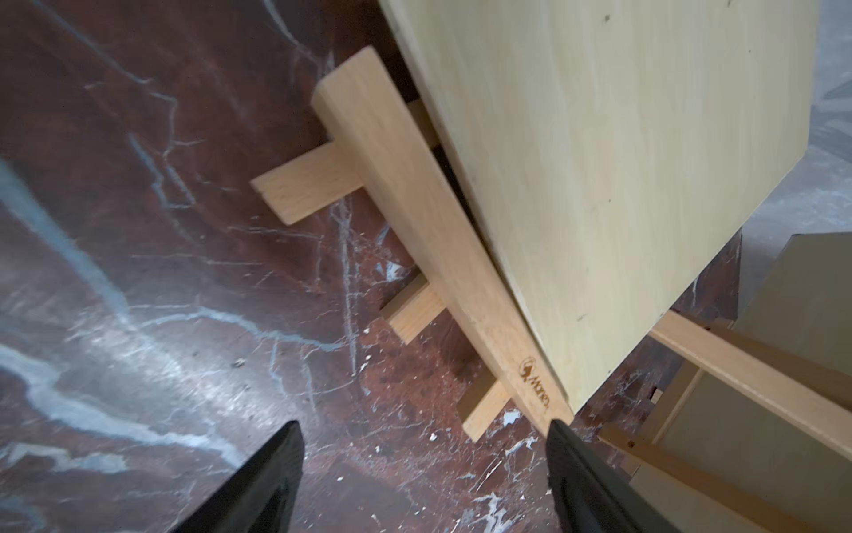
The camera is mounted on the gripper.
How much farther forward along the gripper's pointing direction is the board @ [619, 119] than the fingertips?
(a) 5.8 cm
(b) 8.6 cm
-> b
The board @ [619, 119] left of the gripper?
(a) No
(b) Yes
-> a
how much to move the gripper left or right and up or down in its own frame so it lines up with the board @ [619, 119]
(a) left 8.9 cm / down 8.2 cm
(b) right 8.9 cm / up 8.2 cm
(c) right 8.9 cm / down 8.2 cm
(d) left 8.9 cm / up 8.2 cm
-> b
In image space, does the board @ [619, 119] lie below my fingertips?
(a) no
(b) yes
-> a
